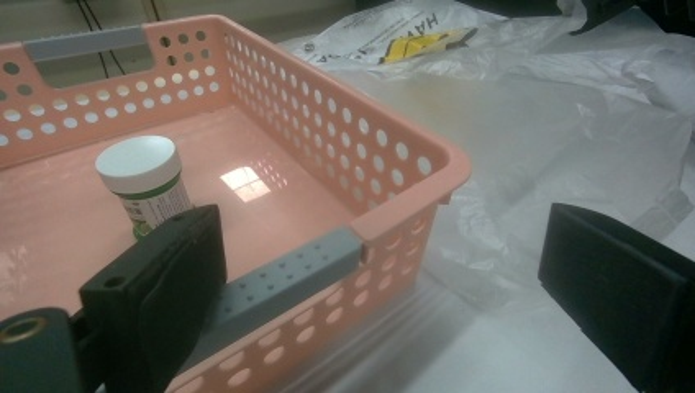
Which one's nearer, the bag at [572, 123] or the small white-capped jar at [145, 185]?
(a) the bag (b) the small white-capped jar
(b) the small white-capped jar
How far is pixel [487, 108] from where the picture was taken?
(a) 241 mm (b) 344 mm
(b) 344 mm
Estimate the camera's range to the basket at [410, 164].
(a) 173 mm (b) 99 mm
(a) 173 mm
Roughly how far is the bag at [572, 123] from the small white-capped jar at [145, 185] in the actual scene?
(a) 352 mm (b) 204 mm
(a) 352 mm
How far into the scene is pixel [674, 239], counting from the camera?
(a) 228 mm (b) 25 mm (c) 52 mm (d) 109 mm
(a) 228 mm
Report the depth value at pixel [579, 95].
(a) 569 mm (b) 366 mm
(b) 366 mm
